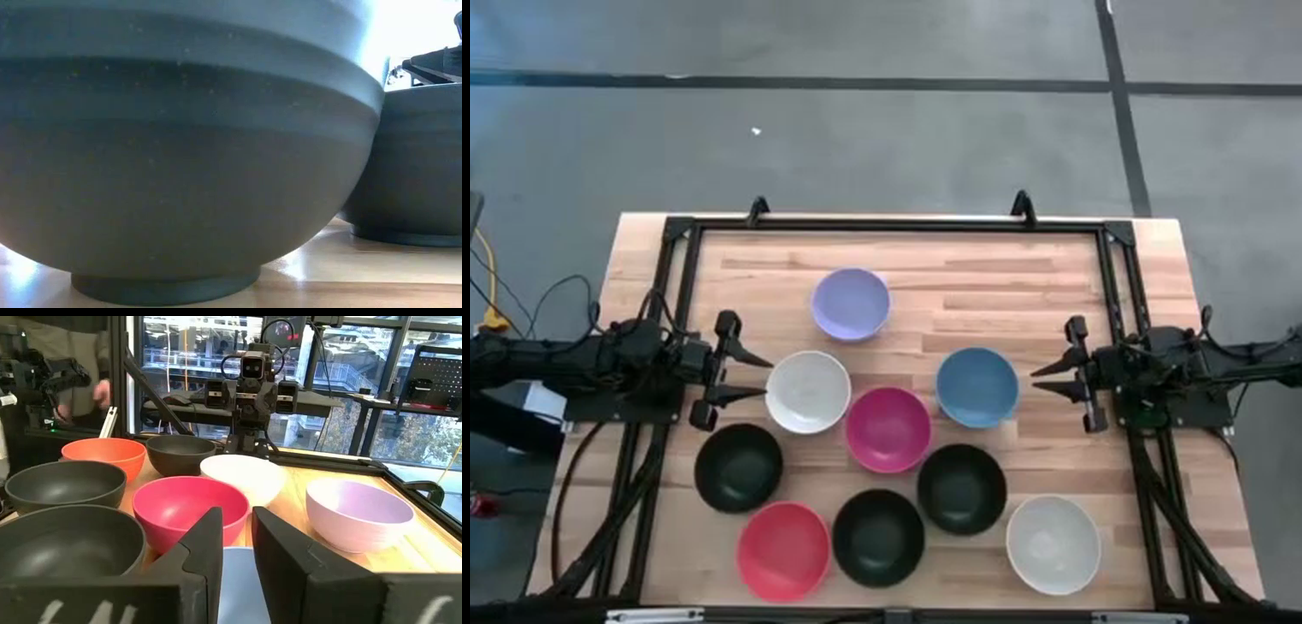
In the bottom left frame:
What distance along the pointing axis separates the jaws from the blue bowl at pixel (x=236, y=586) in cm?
12.6
